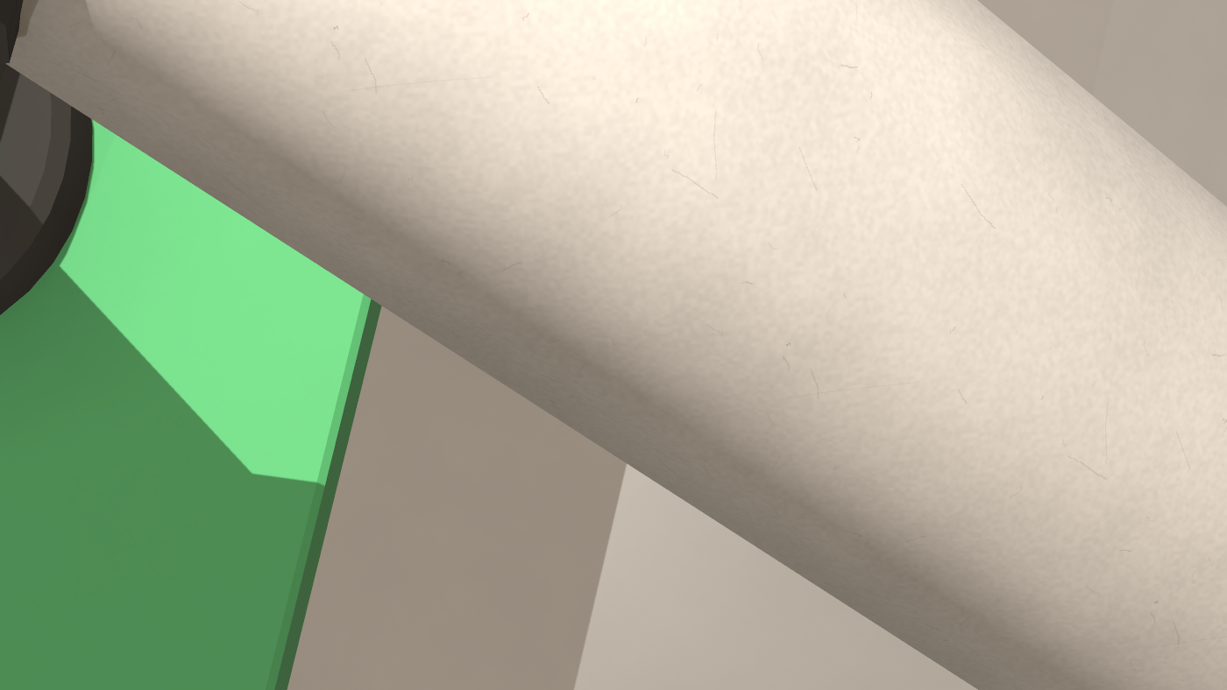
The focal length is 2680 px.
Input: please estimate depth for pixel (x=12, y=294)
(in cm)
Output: Maybe 67.3 cm.
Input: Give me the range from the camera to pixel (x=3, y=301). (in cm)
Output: Estimated at 67.2 cm.
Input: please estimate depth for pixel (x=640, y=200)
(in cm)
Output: 25.1 cm or so.
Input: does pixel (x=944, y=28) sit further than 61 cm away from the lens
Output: No
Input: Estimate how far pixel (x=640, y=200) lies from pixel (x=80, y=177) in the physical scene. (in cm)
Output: Roughly 44.7 cm.
